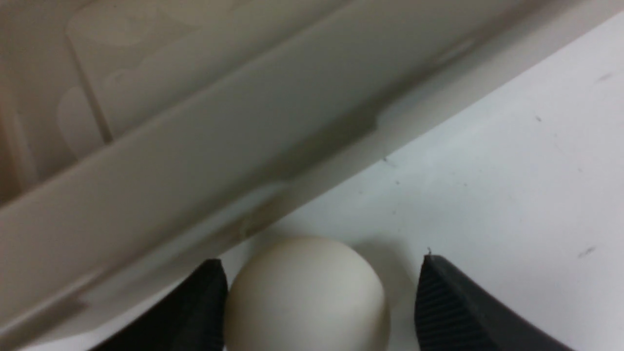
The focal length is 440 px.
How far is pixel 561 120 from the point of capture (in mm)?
146

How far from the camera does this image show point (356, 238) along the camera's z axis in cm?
13.7

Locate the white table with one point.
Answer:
(512, 195)

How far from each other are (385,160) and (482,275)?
0.151ft

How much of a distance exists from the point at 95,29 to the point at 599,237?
203mm

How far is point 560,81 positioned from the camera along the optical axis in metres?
0.153

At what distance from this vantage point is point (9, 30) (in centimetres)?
19.6

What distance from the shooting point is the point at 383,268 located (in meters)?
0.131

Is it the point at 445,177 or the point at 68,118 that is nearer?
the point at 445,177

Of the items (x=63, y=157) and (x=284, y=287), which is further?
(x=63, y=157)

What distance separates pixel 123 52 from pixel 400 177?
124 millimetres

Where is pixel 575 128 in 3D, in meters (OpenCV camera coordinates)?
(0.085, -0.017, 0.144)

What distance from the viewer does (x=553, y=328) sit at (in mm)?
119

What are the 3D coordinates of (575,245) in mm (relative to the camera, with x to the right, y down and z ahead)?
(75, 19, 127)

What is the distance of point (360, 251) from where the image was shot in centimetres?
13.4

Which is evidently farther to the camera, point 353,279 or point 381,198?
point 381,198

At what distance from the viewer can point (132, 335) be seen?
79 millimetres

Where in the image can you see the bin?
[195,146]
